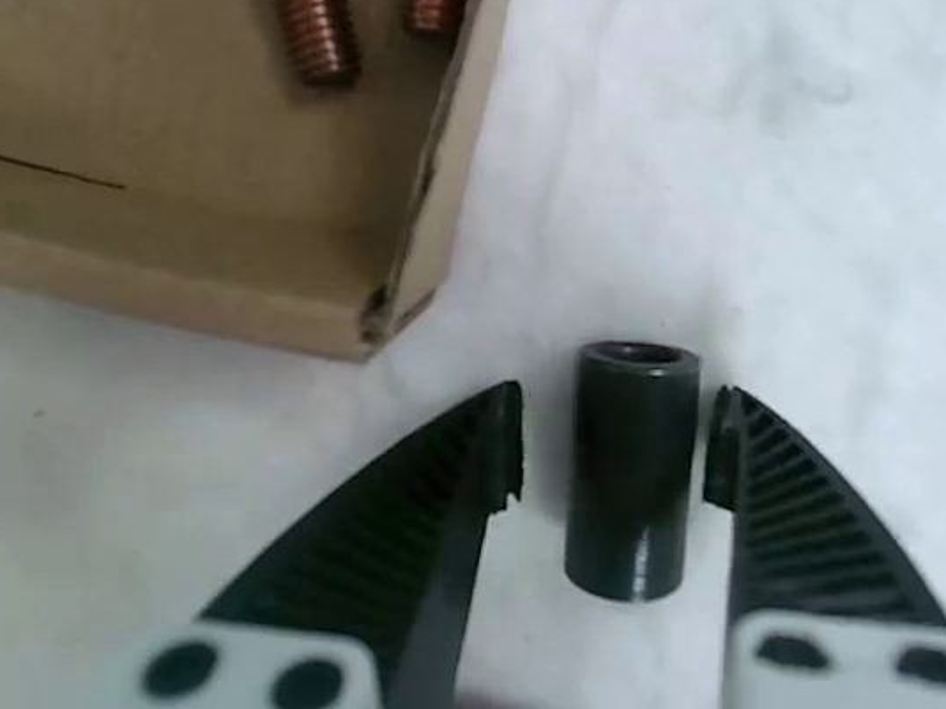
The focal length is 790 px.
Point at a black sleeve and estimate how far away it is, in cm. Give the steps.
Location: (632, 471)
Opposite edges: (623, 602), (640, 344)
Size in the image = √((640 − 623)² + (602 − 344)²) = 259 px
Real size ≈ 3.8 cm
Distance = focal length × real size ÷ size in the image = 790 × 3.8 ÷ 259 = 11.6 cm
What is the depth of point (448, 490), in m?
0.101
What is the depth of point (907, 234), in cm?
12.2
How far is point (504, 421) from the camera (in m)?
0.117
